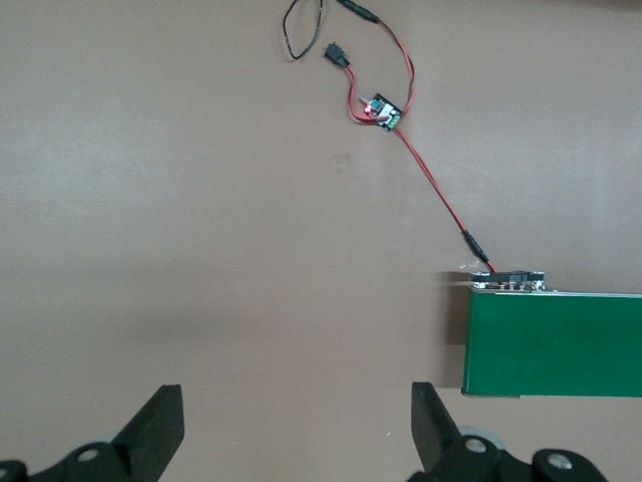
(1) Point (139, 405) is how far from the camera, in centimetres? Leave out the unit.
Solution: 60.9
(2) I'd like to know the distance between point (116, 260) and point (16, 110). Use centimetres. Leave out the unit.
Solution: 25.6
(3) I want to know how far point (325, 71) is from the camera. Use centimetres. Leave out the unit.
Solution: 57.0
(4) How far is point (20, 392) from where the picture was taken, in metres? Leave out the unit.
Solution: 0.598
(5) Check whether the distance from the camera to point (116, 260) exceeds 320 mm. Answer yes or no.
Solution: Yes.
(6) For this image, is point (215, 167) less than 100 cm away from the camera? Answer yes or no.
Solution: Yes.
